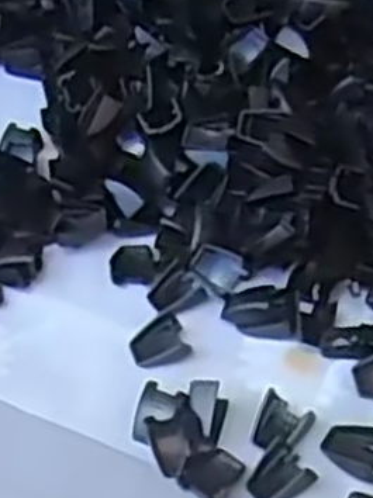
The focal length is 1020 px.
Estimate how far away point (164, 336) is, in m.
0.417
